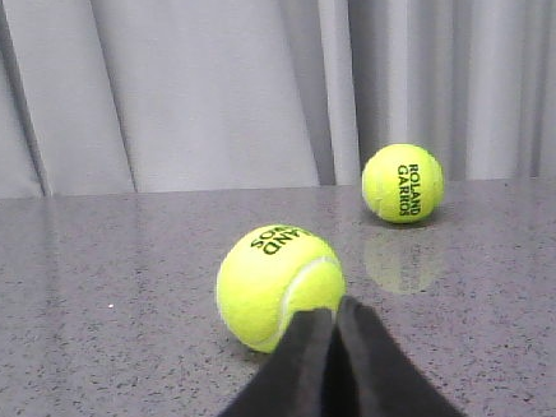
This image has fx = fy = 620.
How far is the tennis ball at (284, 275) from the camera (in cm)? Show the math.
True size ≈ 6.6 cm
Opposite edges: (222, 316), (329, 247)
Size in the image = √((329 - 222)² + (316 - 247)²) = 127 px
Depth = focal length × true size / size in the image = 620 × 6.6 / 127 = 32.2 cm
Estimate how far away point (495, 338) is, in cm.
34.2
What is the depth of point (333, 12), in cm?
61.8
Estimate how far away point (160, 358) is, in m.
0.341
